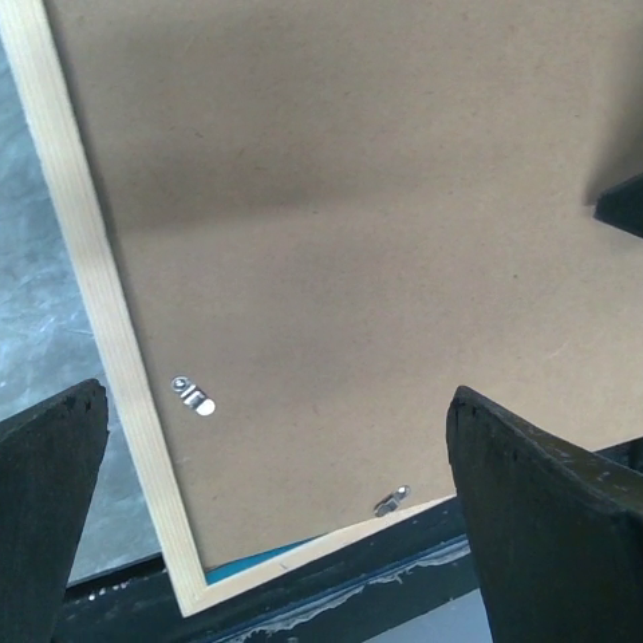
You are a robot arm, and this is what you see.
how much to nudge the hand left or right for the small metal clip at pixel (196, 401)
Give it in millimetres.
41 millimetres to the left
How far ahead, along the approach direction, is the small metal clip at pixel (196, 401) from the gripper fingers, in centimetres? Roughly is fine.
~6 centimetres
